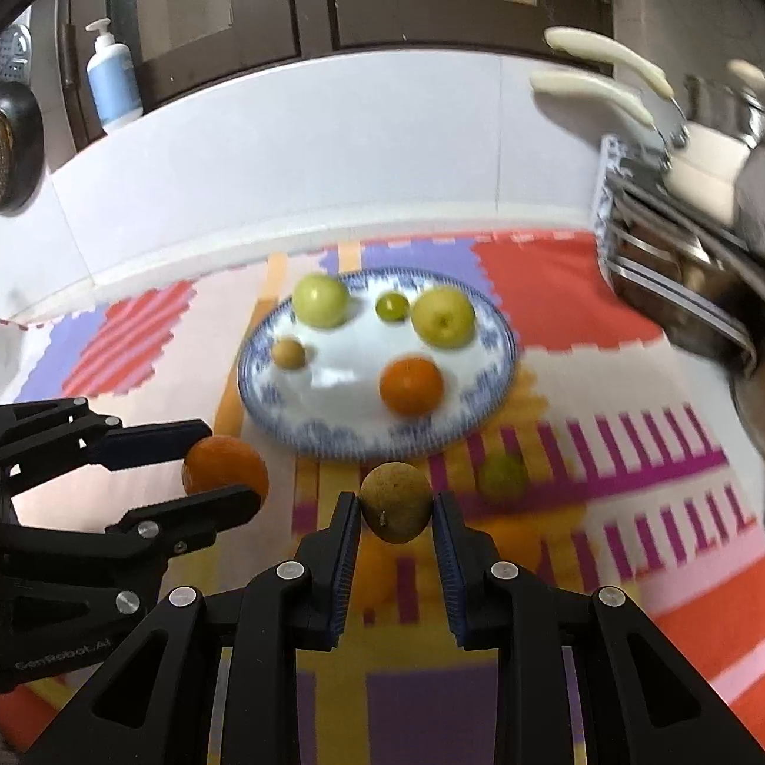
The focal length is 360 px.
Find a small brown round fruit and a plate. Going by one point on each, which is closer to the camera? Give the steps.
Small brown round fruit: at (395, 502), depth ≈ 11.4 cm
Plate: at (500, 336), depth ≈ 27.8 cm
Compare the depths: 11.4 < 27.8
Closer to the camera: small brown round fruit
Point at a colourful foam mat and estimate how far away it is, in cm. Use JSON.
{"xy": [568, 295], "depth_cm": 33.0}
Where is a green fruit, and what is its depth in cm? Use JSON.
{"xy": [501, 477], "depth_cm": 18.9}
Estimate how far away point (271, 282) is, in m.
0.380
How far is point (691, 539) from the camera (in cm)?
16.4
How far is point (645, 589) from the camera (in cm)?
15.2
